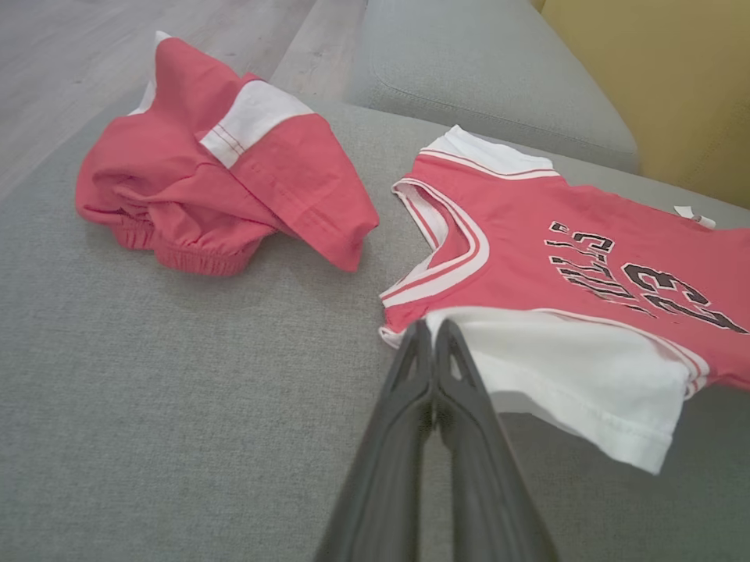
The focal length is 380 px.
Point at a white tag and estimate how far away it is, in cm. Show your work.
Location: (683, 211)
Opposite edges: (675, 206), (715, 224)
Size in the image = √((715 - 675)² + (224 - 206)²) = 44 px
Real size ≈ 5.3 cm
Distance from the camera = focal length × real size / size in the image = 380 × 5.3 / 44 = 45.8 cm
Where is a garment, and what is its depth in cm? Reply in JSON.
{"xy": [215, 170], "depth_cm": 23.9}
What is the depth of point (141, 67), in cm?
103.7
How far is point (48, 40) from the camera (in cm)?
100.8
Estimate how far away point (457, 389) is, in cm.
8.0
